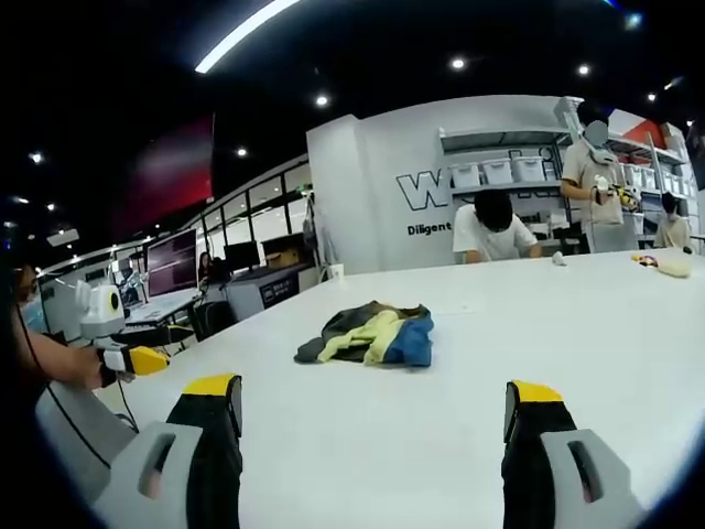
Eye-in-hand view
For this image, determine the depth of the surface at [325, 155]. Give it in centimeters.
266.3 centimeters
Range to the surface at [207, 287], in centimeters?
241.4 centimeters
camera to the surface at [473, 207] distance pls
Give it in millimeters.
1181 millimeters
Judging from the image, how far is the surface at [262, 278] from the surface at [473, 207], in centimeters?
198.8 centimeters
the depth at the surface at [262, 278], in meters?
2.212 meters
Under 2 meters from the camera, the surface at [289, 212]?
no
